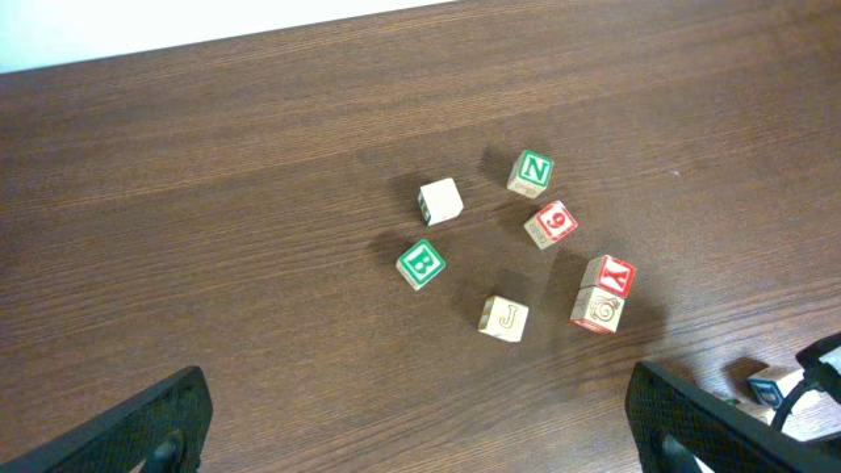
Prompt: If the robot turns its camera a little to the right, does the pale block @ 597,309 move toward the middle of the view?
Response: Yes.

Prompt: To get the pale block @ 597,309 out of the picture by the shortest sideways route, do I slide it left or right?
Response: Right.

